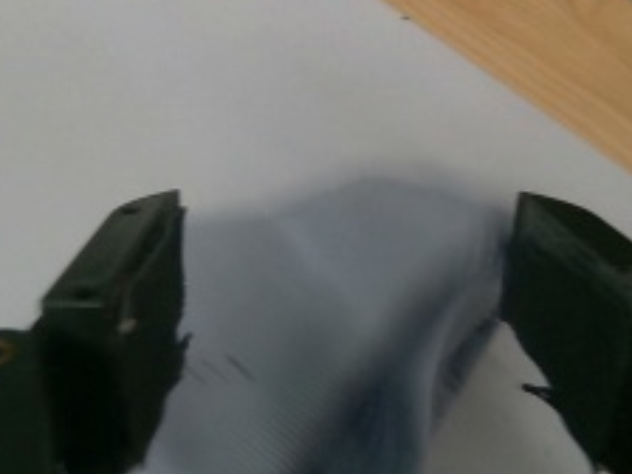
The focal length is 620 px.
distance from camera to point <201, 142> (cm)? 23.6 cm
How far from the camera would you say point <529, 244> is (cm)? 9.9 cm
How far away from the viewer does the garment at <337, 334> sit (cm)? 19.0 cm
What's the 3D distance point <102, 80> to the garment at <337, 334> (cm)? 14.8 cm
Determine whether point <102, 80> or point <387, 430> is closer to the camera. point <387, 430>
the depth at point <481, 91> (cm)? 24.4 cm
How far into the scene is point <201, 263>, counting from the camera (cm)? 20.9 cm
